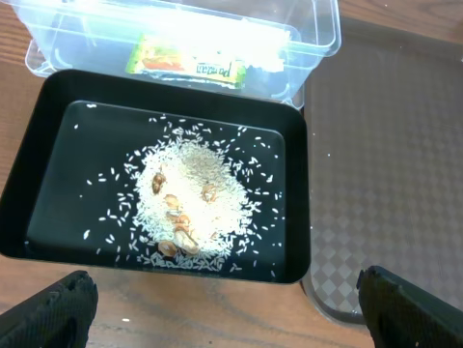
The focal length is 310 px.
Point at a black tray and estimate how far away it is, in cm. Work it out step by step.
Location: (51, 207)
Opposite edges: (16, 161), (306, 190)
Size in pixels = √((306 − 16)² + (190 − 161)²) = 291 px
True size ≈ 27.2 cm
Depth = focal length × true size / size in pixels = 310 × 27.2 / 291 = 29.0 cm
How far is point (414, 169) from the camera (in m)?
0.386
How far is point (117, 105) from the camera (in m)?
0.348
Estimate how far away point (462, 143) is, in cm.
41.6
